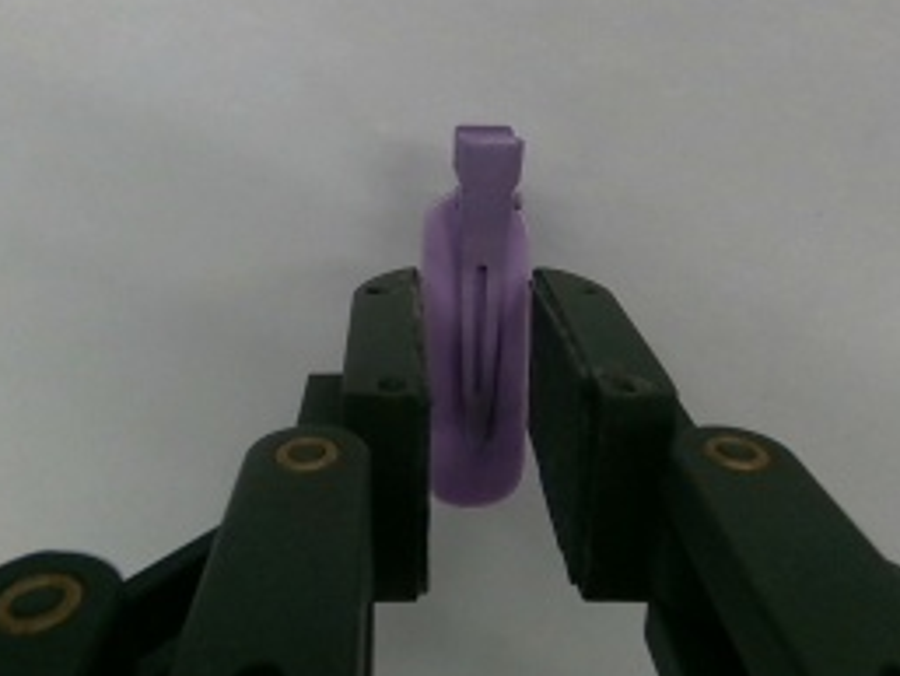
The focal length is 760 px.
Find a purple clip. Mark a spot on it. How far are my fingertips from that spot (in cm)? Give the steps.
Where the fingertips would meet: pixel (475, 338), depth ~ 11.2 cm
Purple clip: pixel (478, 348), depth ~ 9.6 cm
Forward = object depth - fingertip depth = 9.6 - 11.2 = -1.6 cm
Right of the fingertips ~ -0.1 cm
Down from the fingertips ~ 0.0 cm
Total distance = sqrt(forward**2 + right**2 + down**2) = sqrt((-1.6)**2 + (-0.1)**2 + 0.0**2) = 1.6 cm
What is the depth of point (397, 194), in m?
0.122
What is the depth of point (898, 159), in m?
0.119
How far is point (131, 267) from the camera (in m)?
0.125
